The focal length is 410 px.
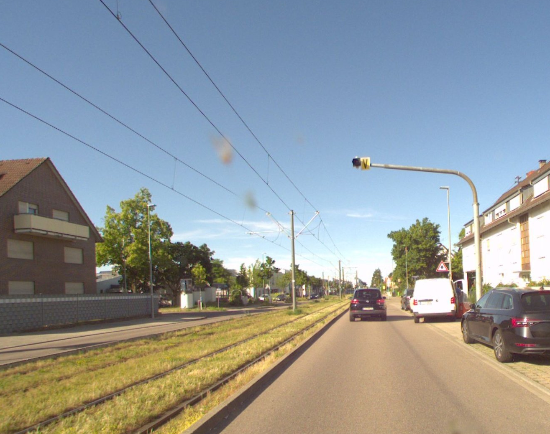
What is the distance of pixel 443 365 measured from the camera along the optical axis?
7.02 m

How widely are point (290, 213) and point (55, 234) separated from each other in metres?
17.0

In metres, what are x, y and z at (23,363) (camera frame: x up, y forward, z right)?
(-3.54, 10.75, -5.84)

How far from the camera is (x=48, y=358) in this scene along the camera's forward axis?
11.4m

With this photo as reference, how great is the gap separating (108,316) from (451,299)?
2257 centimetres

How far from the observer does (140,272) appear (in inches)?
2030

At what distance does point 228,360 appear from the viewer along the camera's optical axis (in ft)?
29.6

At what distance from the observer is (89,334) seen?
20.1 m

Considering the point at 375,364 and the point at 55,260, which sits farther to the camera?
the point at 55,260

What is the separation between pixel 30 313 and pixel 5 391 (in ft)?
56.6

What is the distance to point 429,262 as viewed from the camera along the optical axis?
60.2 metres

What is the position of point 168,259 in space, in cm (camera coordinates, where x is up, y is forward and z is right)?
(-516, 5126, -1186)

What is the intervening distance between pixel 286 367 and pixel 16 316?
19.3 m

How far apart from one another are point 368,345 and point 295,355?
2.35 meters

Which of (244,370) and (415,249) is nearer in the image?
(244,370)

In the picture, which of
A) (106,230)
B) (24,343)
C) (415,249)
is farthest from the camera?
(415,249)

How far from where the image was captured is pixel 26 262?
3196 cm

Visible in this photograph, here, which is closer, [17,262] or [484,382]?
[484,382]

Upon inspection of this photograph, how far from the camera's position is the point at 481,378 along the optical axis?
5773 millimetres

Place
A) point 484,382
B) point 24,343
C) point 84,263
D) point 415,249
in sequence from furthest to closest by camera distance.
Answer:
point 415,249 → point 84,263 → point 24,343 → point 484,382

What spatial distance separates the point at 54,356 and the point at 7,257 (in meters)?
22.3

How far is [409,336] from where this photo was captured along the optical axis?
11.9 metres

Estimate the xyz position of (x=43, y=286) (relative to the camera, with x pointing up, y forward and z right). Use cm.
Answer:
(-522, 3301, -1614)
